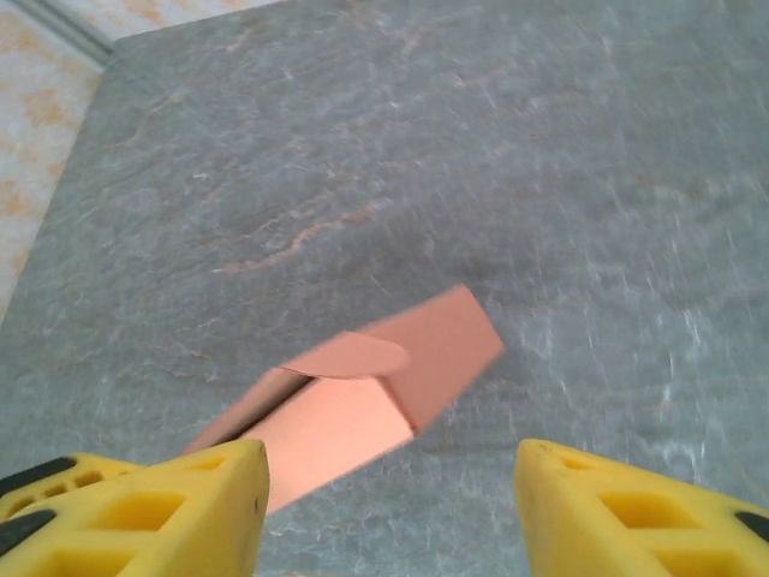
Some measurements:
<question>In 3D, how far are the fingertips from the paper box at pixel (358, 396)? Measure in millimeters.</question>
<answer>89 millimetres</answer>
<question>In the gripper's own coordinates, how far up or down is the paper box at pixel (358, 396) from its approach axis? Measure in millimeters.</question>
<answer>down by 45 millimetres</answer>
